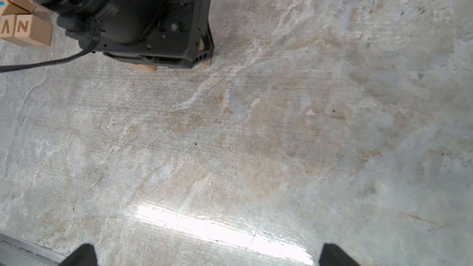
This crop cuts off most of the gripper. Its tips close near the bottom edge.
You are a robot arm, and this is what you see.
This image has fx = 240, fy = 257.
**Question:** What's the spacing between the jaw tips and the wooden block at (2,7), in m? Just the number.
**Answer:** 0.430

